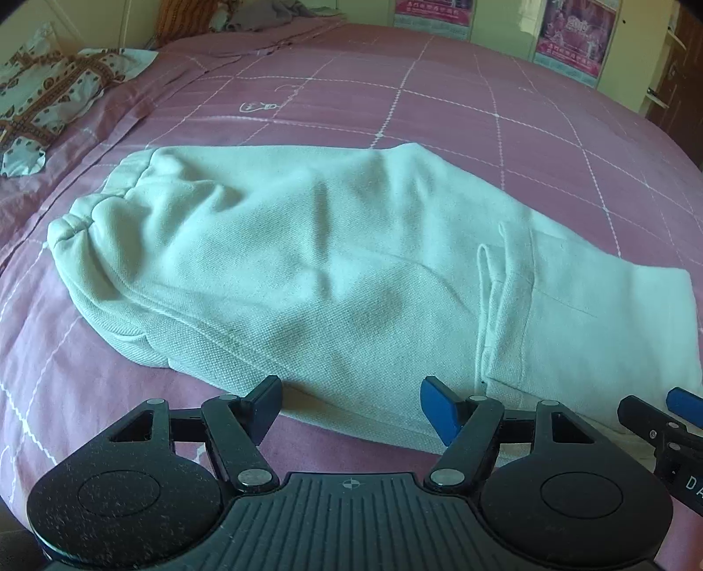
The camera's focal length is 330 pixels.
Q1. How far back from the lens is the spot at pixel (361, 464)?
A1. Looks like 15.2 cm.

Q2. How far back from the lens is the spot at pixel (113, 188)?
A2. Looks like 23.0 cm.

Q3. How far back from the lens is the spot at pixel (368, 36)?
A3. Looks like 77.6 cm.

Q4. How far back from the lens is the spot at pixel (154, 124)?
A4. Looks like 39.4 cm.

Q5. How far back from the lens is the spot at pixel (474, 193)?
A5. Looks like 27.4 cm.

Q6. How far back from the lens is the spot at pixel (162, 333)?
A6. Looks like 15.8 cm.

